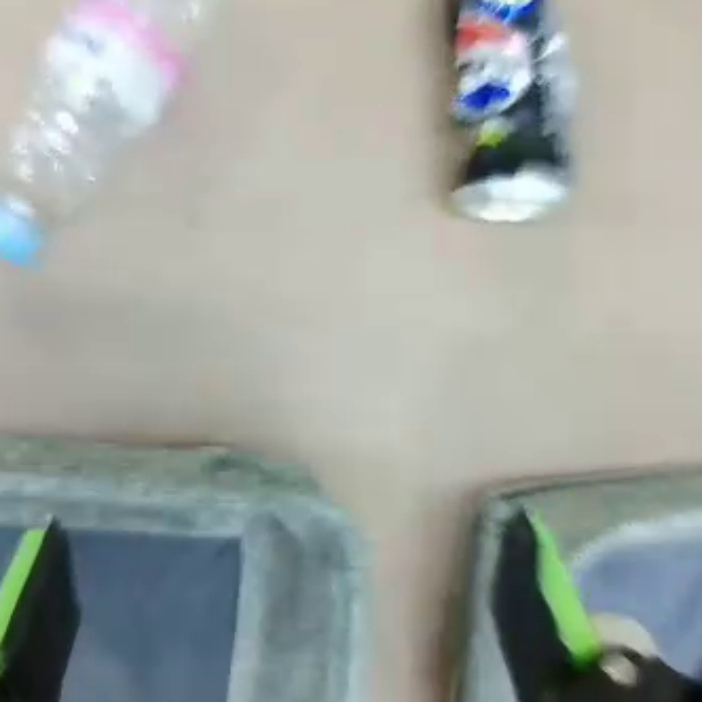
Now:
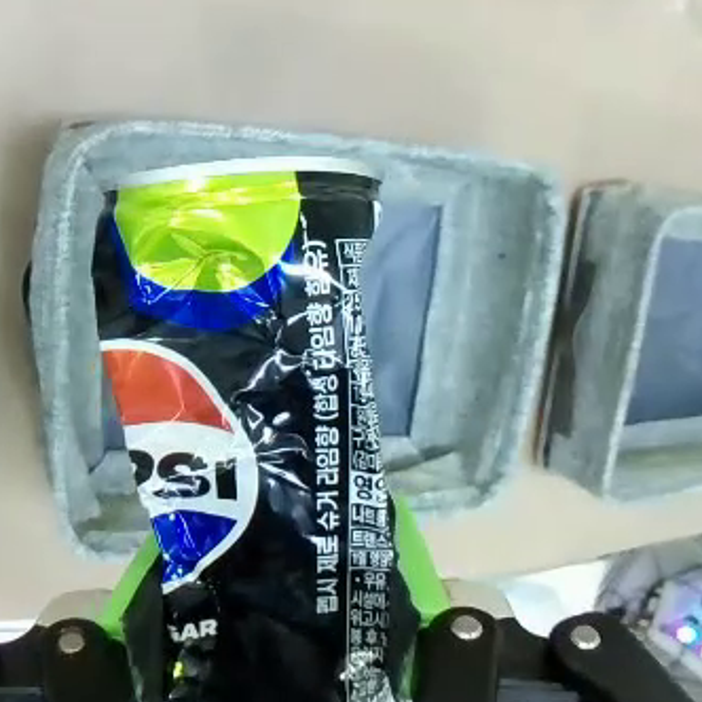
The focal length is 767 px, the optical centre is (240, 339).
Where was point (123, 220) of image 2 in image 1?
moved
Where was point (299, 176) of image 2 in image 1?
moved
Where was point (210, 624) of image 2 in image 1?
out of view
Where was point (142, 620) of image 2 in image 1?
on the gripper
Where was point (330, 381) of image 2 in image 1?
moved
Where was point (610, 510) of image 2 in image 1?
out of view
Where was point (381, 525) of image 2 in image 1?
moved
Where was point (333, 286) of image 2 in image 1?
moved
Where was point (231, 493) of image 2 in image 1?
out of view
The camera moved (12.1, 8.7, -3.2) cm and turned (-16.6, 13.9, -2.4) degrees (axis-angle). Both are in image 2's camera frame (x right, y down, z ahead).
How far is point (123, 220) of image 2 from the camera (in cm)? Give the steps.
In image 1: it moved, so can't triangulate
Depth by eye ≈ 12.0 cm
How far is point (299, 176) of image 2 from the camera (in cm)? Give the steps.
In image 1: it moved, so can't triangulate
Depth by eye ≈ 11.9 cm
